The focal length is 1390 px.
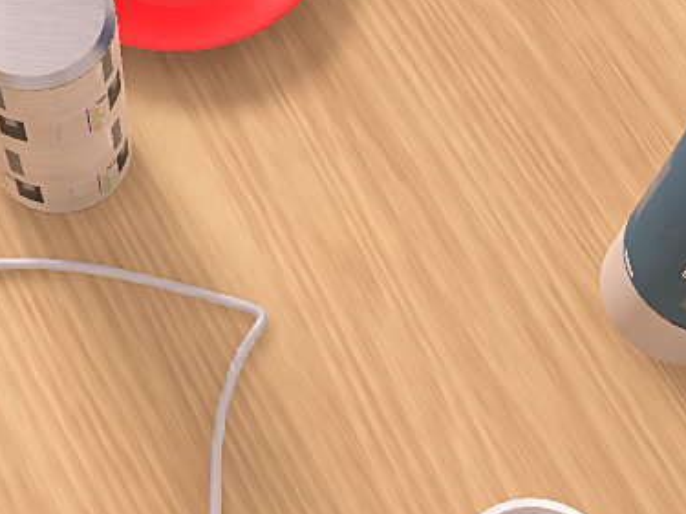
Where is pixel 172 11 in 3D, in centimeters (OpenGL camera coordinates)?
(-8.5, 12.2, -69.5)

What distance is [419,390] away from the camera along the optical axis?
0.633 meters

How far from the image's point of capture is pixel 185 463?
0.610 metres

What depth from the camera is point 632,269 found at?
0.615m

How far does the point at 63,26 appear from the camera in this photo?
1.811ft

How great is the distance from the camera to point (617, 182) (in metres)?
0.685

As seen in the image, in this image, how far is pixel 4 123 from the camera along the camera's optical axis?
1.883ft

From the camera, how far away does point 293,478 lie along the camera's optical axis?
612mm

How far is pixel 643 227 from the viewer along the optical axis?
59.6cm

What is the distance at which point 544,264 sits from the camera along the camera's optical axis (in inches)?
26.13
